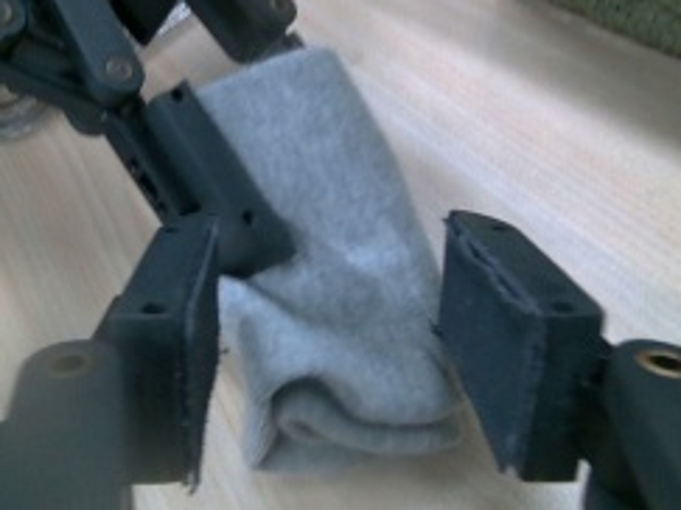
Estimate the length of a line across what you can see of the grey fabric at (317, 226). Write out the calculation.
Real span ≈ 8.4 cm
Endpoints: (289, 55), (357, 461)
Apparent span = sqrt((357 - 289)^2 + (461 - 55)^2) = 412 px
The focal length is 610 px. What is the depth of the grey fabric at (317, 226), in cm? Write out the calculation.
Depth = focal length * real span / apparent span = 610 * 8.4 / 412 = 12.4 cm
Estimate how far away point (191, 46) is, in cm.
22.4
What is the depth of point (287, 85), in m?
0.12
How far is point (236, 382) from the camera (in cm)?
14.5
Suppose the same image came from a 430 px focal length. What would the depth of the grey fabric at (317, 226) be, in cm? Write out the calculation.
Depth = focal length * real span / apparent span = 430 * 8.4 / 412 = 8.8 cm
